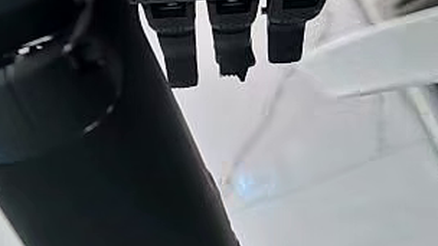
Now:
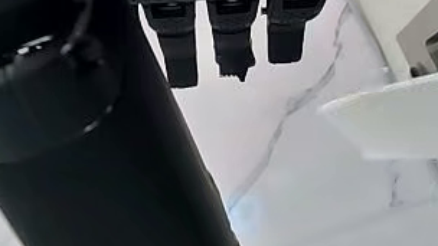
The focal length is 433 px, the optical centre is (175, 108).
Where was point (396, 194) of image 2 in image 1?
[384, 140]
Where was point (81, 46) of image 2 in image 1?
on the gripper
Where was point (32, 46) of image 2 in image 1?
on the gripper
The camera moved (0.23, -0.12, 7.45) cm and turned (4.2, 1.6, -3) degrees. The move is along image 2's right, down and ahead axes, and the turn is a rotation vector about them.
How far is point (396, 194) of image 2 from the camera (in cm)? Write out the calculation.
In image 1: (384, 140)
Lens distortion: small
Without the rotation = (384, 140) rotated by (-4.2, -1.6, 3) degrees = (368, 182)
Disparity in x = 368 - 396 = -28 px
Pixels from centre = 368 - 175 = 193 px
Depth = (focal length * move right - pixels from centre * move ahead) / disparity = (433 * 0.23 - 193 * 7.45) / (-28) = (99.59 - 1437.85) / (-28) = -1338.26 / (-28) = 47.8 cm
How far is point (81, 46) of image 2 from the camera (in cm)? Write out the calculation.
In image 1: it moves with the camera, so can't triangulate
Estimated depth ≈ 5.7 cm
